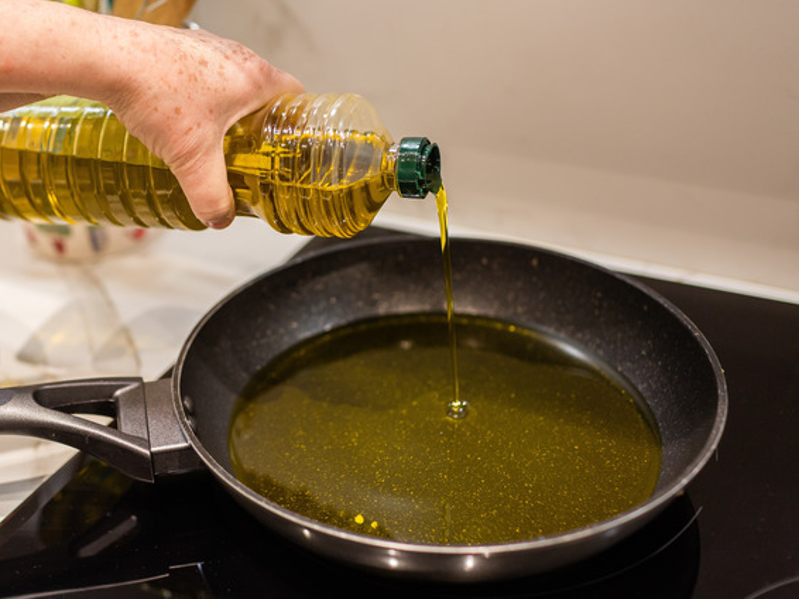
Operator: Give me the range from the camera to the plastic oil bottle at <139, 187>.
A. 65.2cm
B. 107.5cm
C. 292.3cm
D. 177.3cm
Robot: A
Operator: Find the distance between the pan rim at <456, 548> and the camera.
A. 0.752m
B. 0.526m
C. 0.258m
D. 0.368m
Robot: B
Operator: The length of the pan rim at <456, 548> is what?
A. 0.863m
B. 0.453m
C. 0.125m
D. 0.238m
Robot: D
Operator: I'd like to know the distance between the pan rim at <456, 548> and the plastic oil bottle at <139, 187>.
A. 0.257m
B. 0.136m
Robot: A
